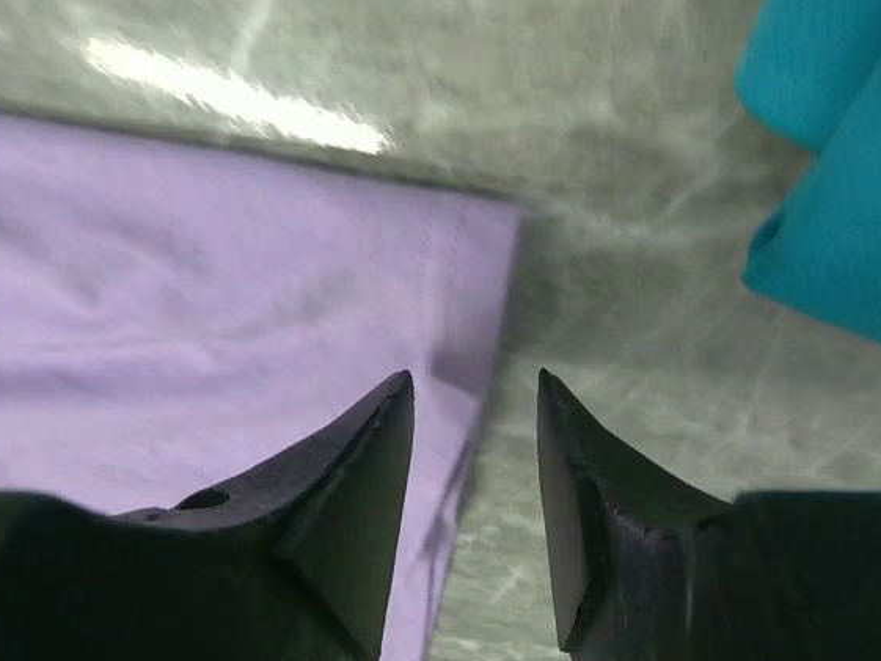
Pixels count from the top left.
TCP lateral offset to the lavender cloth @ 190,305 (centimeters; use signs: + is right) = -7.7
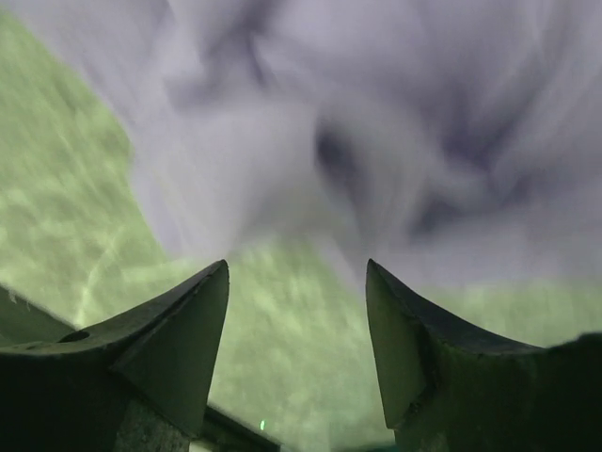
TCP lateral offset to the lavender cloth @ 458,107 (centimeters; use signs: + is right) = 7.0
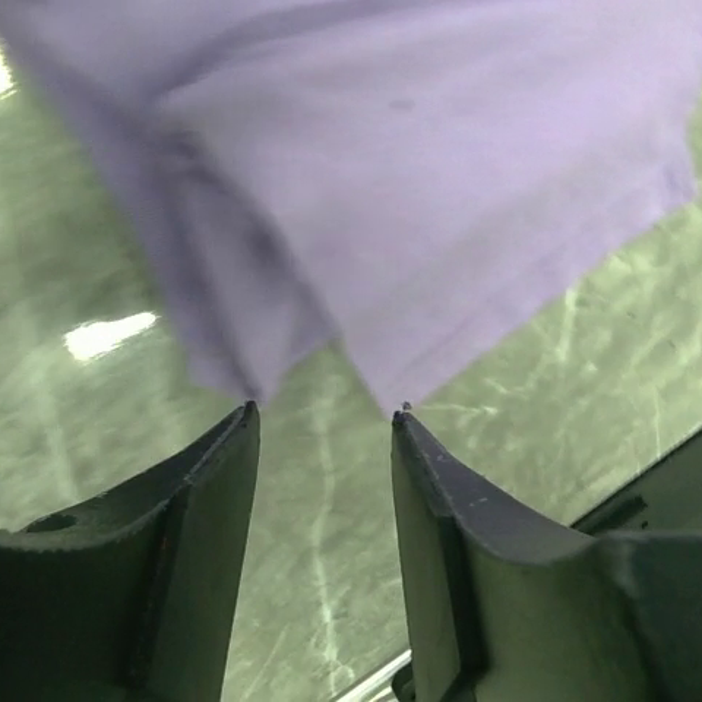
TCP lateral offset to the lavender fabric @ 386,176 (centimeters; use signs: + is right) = 1.9
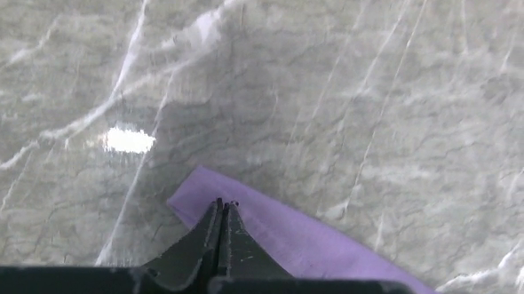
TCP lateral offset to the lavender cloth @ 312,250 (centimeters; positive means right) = 4.2
